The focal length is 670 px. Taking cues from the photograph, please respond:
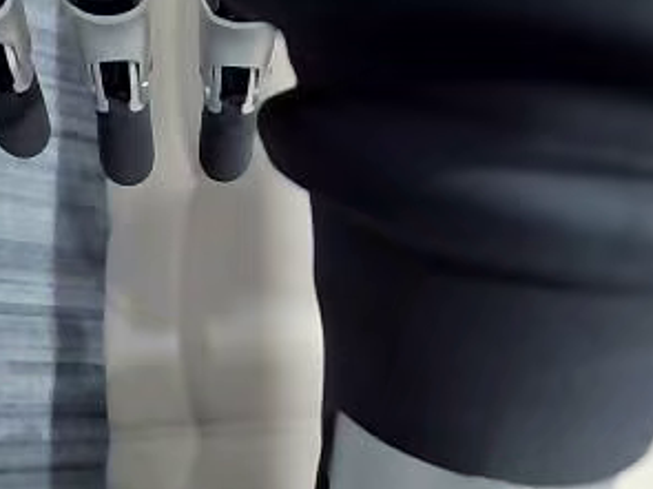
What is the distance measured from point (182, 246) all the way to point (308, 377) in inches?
9.11

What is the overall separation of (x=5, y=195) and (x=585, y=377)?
0.635 meters

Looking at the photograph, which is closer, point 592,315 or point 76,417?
point 592,315

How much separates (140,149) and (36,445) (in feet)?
1.579

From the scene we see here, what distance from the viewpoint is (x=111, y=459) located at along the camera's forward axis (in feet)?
1.966

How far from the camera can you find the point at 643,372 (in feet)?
0.189

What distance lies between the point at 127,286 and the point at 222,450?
9.41 inches

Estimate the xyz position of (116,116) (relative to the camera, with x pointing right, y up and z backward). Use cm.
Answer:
(-5.7, 3.4, -17.5)

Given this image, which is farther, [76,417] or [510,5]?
[76,417]

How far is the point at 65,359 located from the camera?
0.598m

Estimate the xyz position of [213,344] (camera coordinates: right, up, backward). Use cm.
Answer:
(-8.4, -7.3, -48.5)

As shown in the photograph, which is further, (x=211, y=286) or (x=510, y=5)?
(x=211, y=286)

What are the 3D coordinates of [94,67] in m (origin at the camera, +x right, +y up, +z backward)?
(-0.059, 0.045, -0.165)

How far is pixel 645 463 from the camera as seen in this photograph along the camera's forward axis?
16.93 inches

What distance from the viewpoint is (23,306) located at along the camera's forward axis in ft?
1.931

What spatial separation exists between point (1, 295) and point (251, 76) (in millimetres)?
516

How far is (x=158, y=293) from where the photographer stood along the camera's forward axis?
60.3 centimetres

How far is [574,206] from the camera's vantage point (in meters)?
0.051

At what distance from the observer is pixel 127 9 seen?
14.7 cm

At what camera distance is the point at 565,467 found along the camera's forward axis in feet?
0.193

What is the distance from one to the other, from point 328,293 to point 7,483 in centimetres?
59.6
